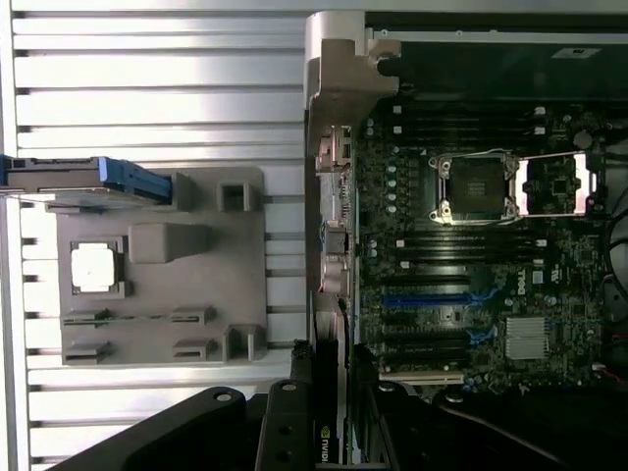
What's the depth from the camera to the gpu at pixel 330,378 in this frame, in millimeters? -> 136
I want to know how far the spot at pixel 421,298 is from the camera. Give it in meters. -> 0.40
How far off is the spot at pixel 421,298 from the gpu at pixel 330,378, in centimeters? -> 29
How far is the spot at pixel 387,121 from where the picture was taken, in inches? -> 16
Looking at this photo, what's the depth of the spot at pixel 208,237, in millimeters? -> 412
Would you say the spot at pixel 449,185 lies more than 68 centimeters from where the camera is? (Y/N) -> N
